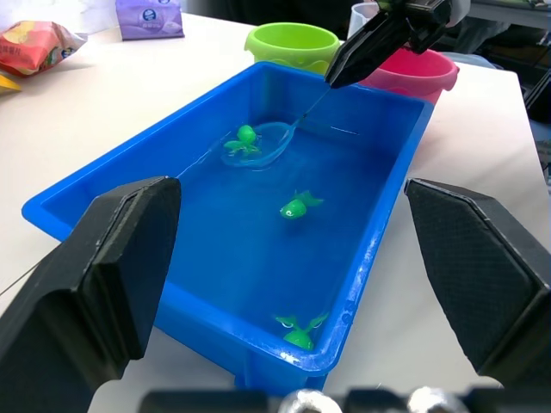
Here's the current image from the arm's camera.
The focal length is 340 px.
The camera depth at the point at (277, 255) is 23.8 cm.
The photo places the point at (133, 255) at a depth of 6.2 cm.
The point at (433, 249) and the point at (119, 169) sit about 20.9 cm from each other.
